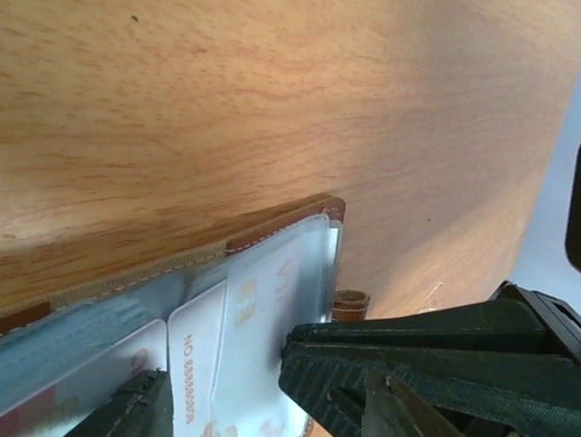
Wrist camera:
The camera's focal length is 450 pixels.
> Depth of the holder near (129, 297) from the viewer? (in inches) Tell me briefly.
Somewhere near 3.5 inches.
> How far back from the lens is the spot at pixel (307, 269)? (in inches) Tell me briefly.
Its depth is about 5.5 inches.
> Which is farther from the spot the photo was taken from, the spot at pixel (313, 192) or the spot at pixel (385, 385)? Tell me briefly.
Farther: the spot at pixel (313, 192)
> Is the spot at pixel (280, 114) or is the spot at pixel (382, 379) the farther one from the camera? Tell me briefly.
I think the spot at pixel (280, 114).
